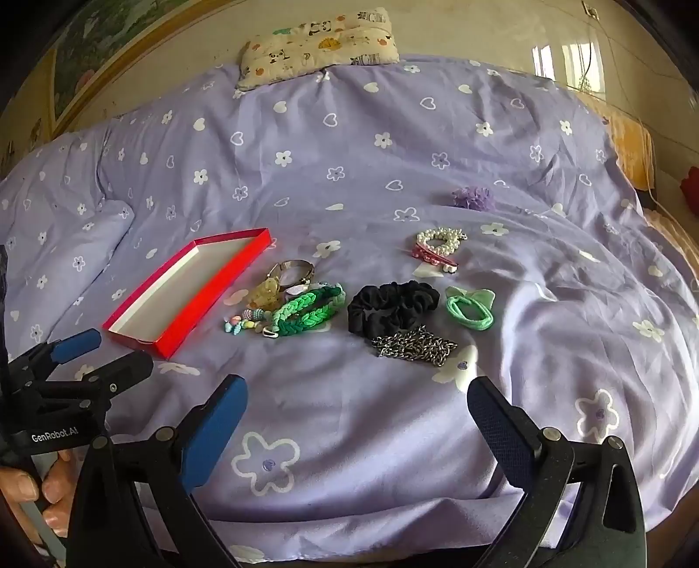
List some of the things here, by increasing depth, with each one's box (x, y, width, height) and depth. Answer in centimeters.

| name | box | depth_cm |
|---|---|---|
| green hair tie | [446, 287, 49, 44] | 21.0 |
| silver metal chain | [371, 326, 86, 41] | 21.2 |
| black fabric scrunchie | [347, 280, 92, 59] | 23.8 |
| green braided bracelet | [263, 284, 83, 54] | 24.2 |
| colorful beaded bracelet | [224, 308, 48, 27] | 27.7 |
| red open box | [103, 229, 168, 130] | 33.1 |
| white pearl bracelet | [416, 227, 51, 30] | 33.3 |
| purple fluffy scrunchie | [453, 187, 41, 24] | 40.0 |

